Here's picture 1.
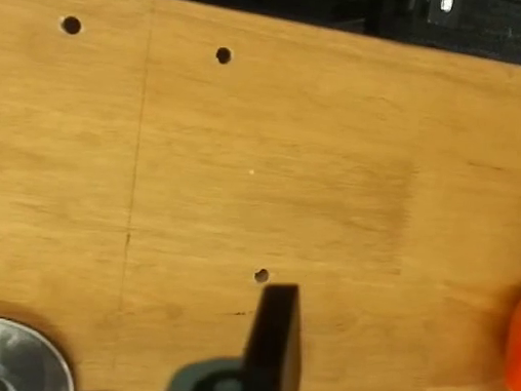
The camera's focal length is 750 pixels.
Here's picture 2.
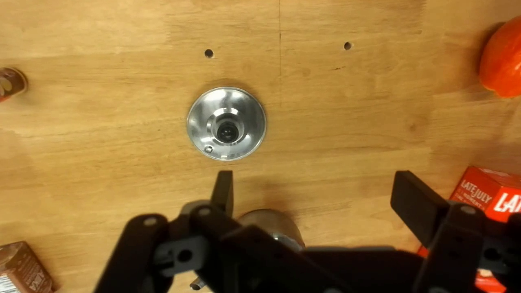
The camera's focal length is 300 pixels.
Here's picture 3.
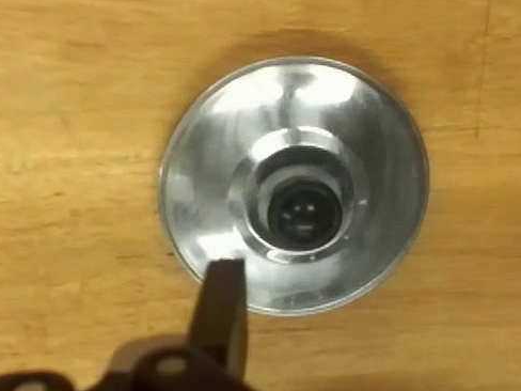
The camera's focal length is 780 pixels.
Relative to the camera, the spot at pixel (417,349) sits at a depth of 0.306 m.
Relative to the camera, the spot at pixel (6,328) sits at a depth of 0.287 m.
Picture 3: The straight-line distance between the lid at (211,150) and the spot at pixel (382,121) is 0.058 m.
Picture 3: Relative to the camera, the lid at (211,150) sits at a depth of 0.262 m.
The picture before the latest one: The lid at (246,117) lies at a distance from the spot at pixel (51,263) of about 0.348 m.
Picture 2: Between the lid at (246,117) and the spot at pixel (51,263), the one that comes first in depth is the lid at (246,117).
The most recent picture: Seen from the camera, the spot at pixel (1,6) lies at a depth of 0.253 m.
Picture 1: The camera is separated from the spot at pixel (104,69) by 0.426 m.
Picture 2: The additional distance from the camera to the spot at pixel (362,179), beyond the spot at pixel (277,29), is 0.104 m.
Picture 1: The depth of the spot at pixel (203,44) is 0.430 m.
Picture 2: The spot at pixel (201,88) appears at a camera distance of 0.342 m.
